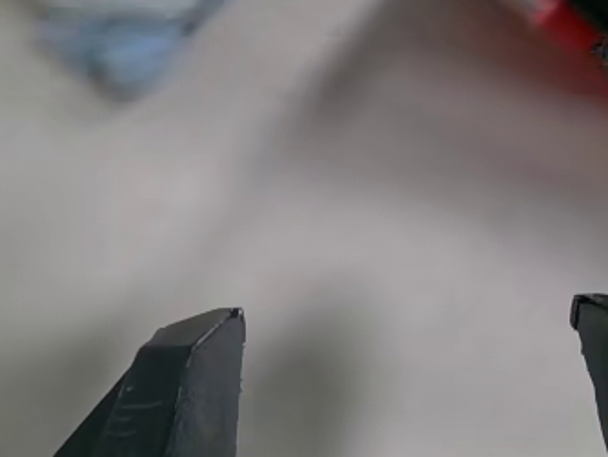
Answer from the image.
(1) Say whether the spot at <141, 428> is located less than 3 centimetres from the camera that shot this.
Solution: No
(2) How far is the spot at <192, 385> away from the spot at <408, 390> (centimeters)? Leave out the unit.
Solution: 8.3
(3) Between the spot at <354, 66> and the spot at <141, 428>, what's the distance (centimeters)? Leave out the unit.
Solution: 14.6
